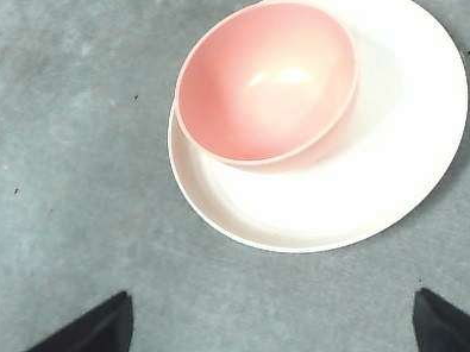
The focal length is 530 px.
Compared with the fingertips, the bowl @ <264, 79> sits off to the side by 0.2 inches to the left.
In the gripper's forward direction, the gap from the tips to the bowl @ <264, 79> measures 11.5 inches.
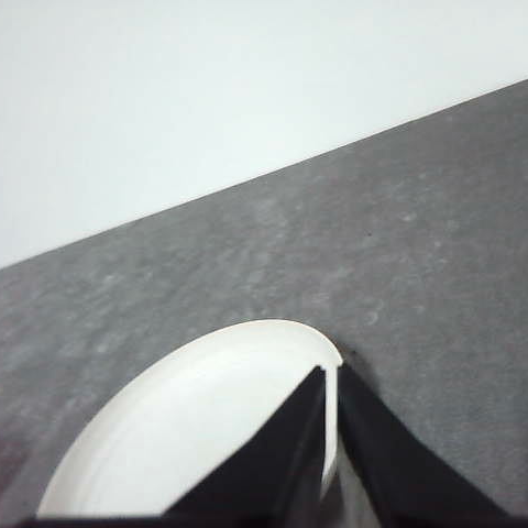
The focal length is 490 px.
Compared with the fingertips, the plate @ <187, 430> sits off to the side by 3.7 inches to the left.
In the gripper's forward direction, the gap from the tips to the plate @ <187, 430> measures 6.4 inches.
